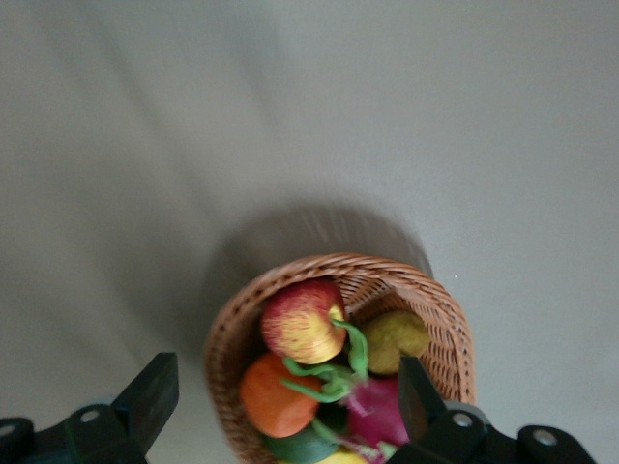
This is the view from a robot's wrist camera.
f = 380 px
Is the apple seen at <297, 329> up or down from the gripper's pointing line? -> Down.
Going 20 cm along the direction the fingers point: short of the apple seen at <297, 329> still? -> No.
